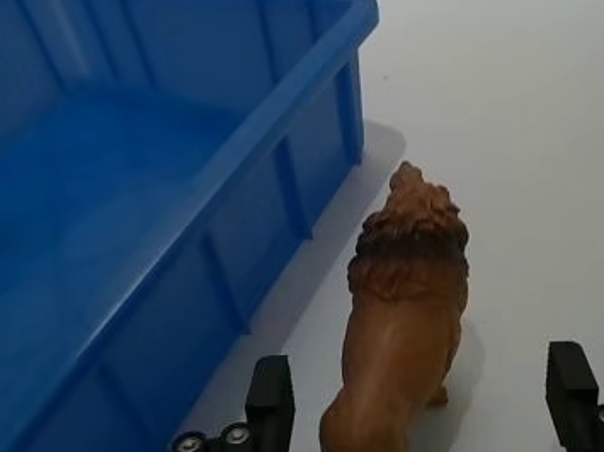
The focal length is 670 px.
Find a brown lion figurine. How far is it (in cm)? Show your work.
Pixel: (409, 267)
Edge pixels: (345, 335), (454, 355)
Size in pixels = √((454 - 345)² + (355 - 335)²) = 111 px
Actual size ≈ 3.0 cm
Distance from the camera = focal length · actual size / size in pixels = 670 · 3.0 / 111 = 18.1 cm
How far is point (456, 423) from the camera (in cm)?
20.7
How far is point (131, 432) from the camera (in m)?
0.182
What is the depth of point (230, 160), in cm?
19.1
